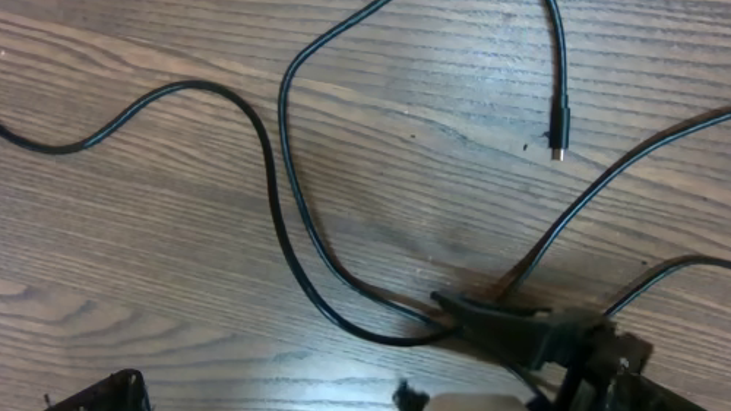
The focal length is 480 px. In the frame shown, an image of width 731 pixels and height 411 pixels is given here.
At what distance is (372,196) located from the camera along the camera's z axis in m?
0.283

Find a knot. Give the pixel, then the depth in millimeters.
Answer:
(440, 337), 294 millimeters

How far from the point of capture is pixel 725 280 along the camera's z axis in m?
0.278

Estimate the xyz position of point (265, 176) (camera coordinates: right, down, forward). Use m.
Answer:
(-0.059, -0.017, 0.285)

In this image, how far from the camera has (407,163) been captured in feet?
0.913

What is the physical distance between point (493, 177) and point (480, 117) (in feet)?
0.116

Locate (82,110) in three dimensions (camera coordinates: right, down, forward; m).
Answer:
(-0.165, -0.055, 0.286)

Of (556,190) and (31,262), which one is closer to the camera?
(556,190)

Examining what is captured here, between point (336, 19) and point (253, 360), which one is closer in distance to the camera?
point (336, 19)

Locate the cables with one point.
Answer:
[274, 183]

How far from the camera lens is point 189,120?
283mm

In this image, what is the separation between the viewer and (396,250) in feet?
0.945

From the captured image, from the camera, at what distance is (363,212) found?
0.285 metres

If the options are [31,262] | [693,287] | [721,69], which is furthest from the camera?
[31,262]

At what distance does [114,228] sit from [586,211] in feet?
0.941

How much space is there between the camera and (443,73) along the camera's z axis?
0.268 m

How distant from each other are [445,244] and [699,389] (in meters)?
0.194

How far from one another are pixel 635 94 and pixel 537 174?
0.069 metres

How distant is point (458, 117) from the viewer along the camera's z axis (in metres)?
0.272
